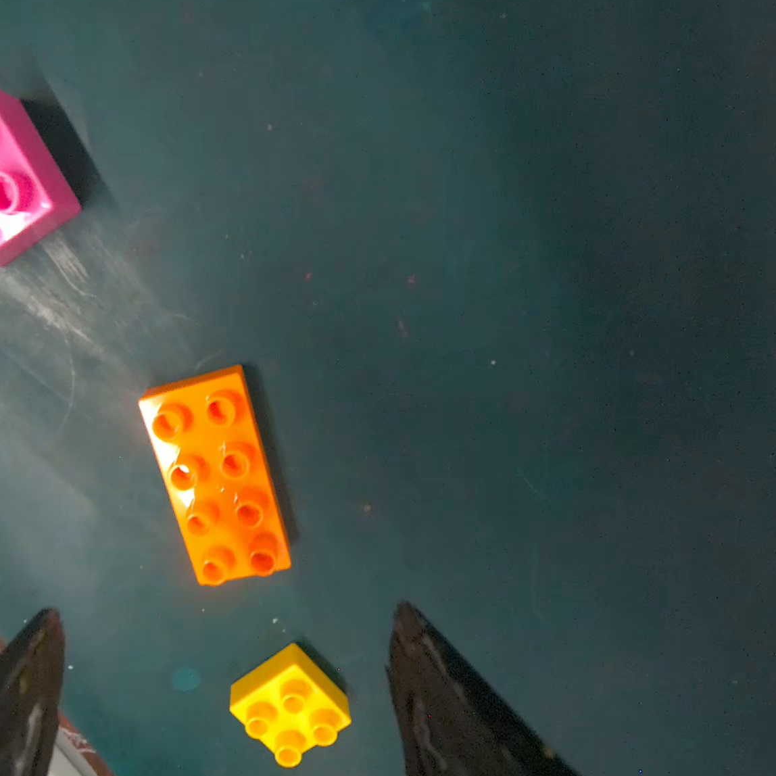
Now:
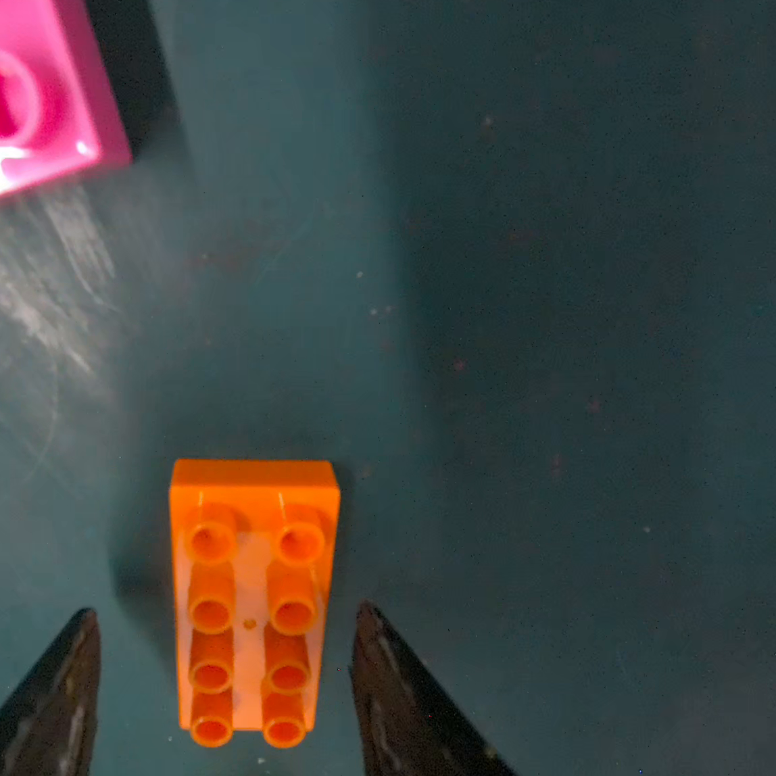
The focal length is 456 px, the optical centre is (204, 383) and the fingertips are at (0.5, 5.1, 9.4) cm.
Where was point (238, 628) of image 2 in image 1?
[201, 484]
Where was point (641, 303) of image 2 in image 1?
[412, 202]
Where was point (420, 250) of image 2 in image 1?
[257, 211]
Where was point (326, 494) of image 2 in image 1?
[232, 379]
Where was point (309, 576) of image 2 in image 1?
[234, 434]
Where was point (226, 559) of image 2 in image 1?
[179, 435]
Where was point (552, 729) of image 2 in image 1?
[494, 553]
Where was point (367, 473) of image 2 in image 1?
[273, 366]
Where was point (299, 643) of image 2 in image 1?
[244, 485]
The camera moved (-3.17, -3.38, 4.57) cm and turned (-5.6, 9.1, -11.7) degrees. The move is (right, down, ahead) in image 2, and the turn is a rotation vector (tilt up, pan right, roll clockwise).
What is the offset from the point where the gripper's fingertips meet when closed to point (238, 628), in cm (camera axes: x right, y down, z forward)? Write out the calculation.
In image 1: (201, 484)
Lens distortion: small
Corrected for the turn = (201, 484) rotated by (5.6, -9.1, 11.7) degrees = (113, 430)
Parallax in y = 430 − 628 = -198 px
Pixels from centre = 430 − 383 = 47 px
Depth = (focal length × move down − pixels from centre × move ahead) / parallax = (456 × (-3.38) − 47 × 4.57) / (-198) = (-1541.28 − 214.79) / (-198) = -1756.07 / (-198) = 8.9 cm
Right of the camera ≈ 0.7 cm
Down from the camera ≈ 4.5 cm
Offset = (right, down, depth) − fingertips = (0.7, 4.5, 8.9) − (0.5, 5.1, 9.4) = (0.2, -0.6, -0.5) cm
Would closing now pinch that exact spot? yes
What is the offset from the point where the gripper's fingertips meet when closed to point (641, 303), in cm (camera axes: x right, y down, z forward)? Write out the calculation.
In image 1: (412, 202)
Lens distortion: small
Corrected for the turn = (412, 202) rotated by (5.6, -9.1, 11.7) degrees = (371, 200)
Parallax in x = 371 − 641 = -270 px
Pixels from centre = 371 − 204 = 167 px
Depth = (focal length × move right − pixels from centre × move ahead) / parallax = (456 × (-3.17) − 167 × 4.57) / (-270) = (-1445.52 − 763.19) / (-270) = -2208.71 / (-270) = 8.2 cm
Right of the camera = (x − centre x) × depth / focal length = (641 − 204) × 8.2 / 456 = 7.9 cm
Down from the camera = (y − centre y) × depth / focal length = (303 − 383) × 8.2 / 456 = -1.4 cm
Offset = (right, down, depth) − fingertips = (7.9, -1.4, 8.2) − (0.5, 5.1, 9.4) = (7.4, -6.5, -1.2) cm
Would closing now pinch that exact spot? no
